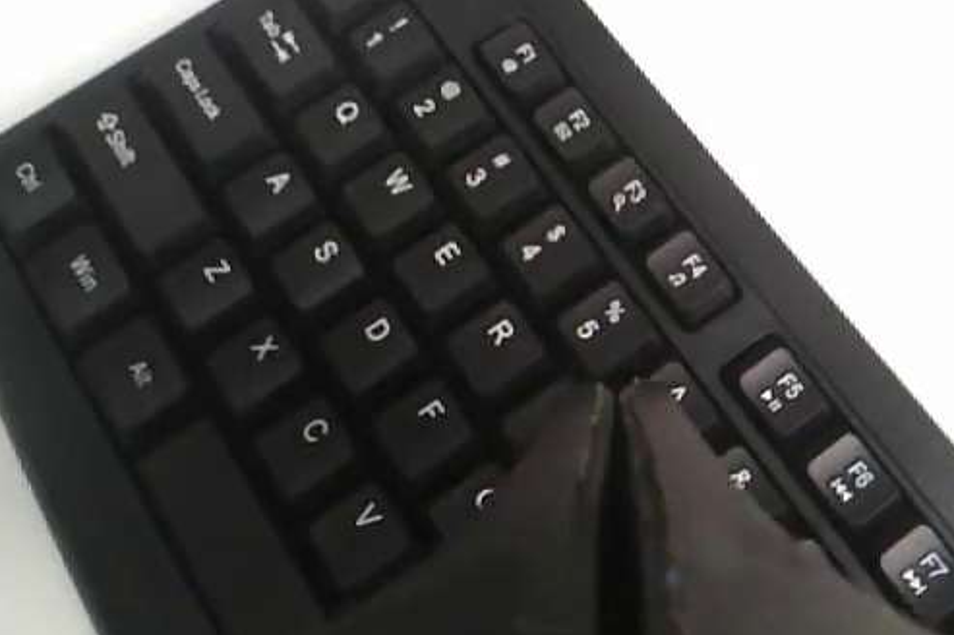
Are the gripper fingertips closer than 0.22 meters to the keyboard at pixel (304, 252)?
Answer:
yes
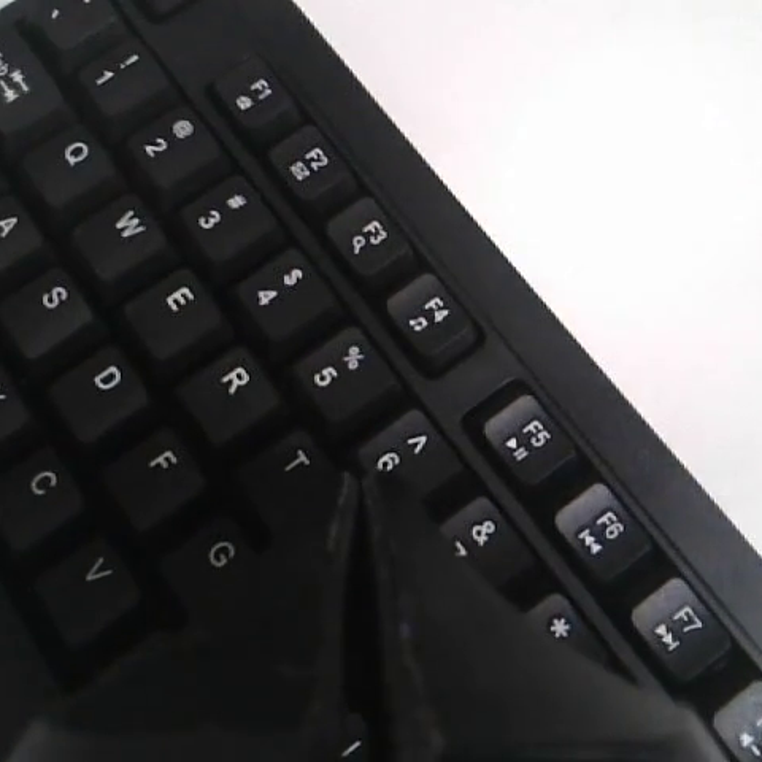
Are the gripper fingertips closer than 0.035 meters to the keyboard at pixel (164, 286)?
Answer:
no
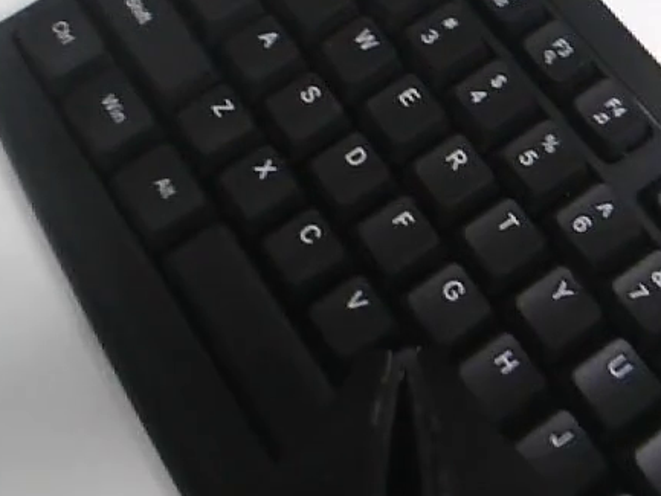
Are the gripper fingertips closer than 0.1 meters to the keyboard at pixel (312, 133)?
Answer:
yes
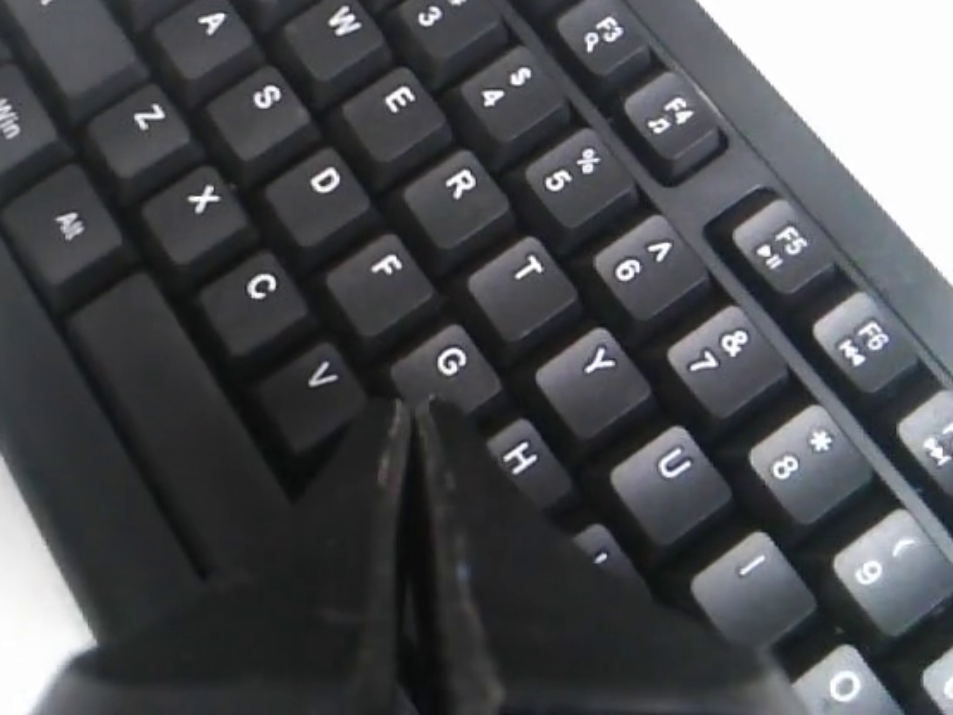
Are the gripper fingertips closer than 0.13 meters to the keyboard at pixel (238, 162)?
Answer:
yes
